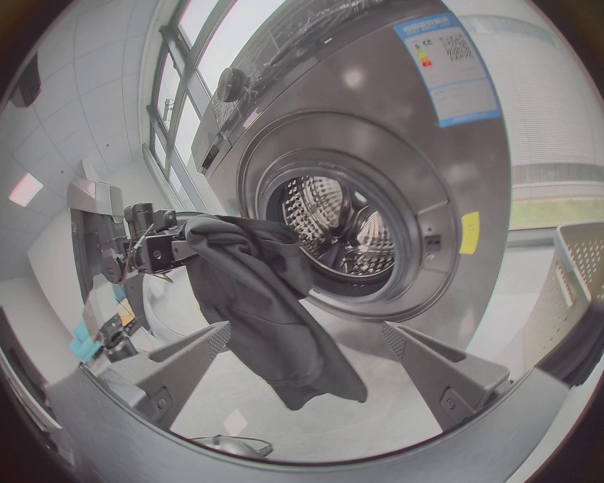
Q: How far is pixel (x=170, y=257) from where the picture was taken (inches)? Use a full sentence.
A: The estimated depth of pixel (x=170, y=257) from the camera is 7.7 in.
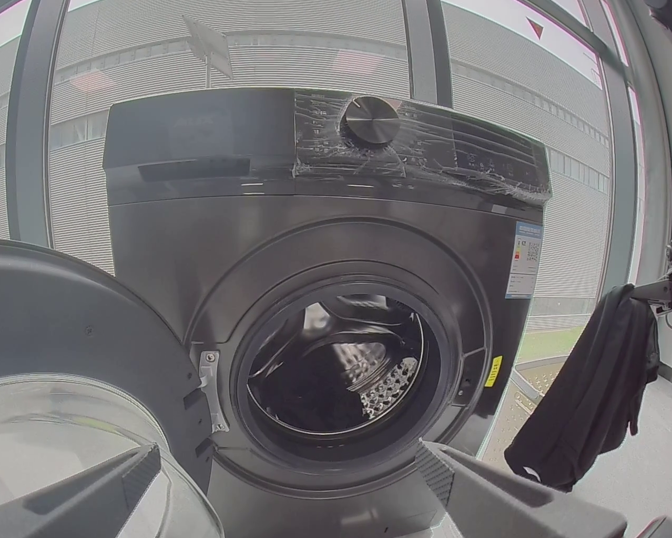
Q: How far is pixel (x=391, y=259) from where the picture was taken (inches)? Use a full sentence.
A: The estimated depth of pixel (x=391, y=259) from the camera is 13.1 in.
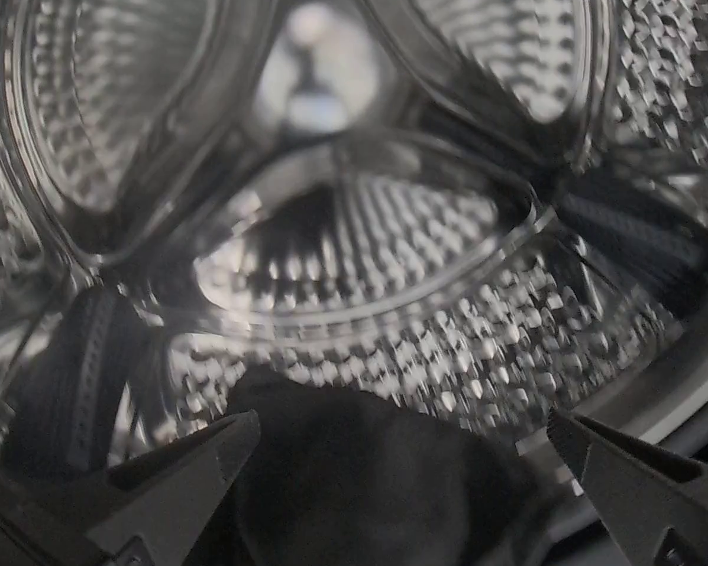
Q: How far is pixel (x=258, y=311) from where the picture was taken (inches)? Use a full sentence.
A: The estimated depth of pixel (x=258, y=311) from the camera is 11.7 in.
